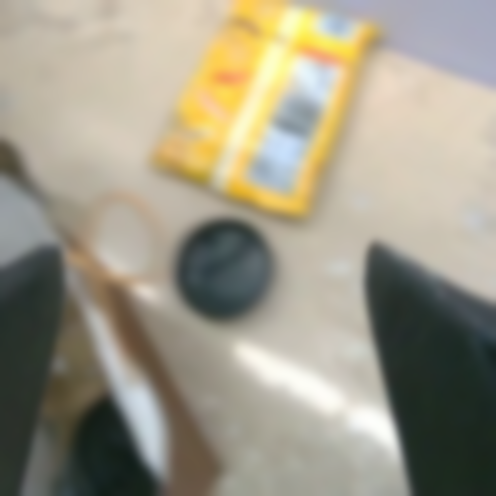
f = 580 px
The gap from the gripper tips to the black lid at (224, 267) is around sixteen inches.
